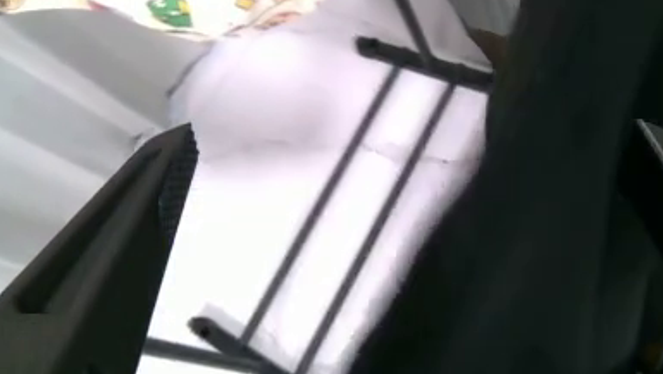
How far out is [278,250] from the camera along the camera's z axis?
1.227m

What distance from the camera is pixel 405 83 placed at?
1271 mm

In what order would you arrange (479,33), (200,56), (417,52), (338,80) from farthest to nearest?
(200,56) > (338,80) > (417,52) > (479,33)

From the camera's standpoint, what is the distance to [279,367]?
1102 mm

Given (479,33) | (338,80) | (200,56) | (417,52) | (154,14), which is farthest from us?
(200,56)

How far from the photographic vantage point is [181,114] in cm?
148.4

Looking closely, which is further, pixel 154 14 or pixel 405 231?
pixel 405 231

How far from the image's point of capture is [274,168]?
131.5cm

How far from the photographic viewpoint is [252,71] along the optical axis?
145.4 centimetres

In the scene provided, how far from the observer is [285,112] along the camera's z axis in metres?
1.367

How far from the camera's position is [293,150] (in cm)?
131.6

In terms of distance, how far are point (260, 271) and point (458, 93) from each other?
579 mm

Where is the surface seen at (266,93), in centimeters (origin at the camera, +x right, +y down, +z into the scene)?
(-16.3, -23.5, 141.0)

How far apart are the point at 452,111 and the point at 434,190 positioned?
0.190 m

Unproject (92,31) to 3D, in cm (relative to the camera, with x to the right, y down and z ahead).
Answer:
(-55.5, -36.2, 130.7)

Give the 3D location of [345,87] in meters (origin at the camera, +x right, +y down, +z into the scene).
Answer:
(0.034, -0.240, 1.332)

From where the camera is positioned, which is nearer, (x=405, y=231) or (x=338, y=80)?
(x=405, y=231)

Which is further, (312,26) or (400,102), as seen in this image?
(312,26)

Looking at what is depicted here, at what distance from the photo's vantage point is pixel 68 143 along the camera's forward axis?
4.503 ft

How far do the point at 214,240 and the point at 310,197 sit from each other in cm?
24.6

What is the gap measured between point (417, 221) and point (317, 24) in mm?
611

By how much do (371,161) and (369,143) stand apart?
1.73 inches

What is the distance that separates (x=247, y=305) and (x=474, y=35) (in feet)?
2.367
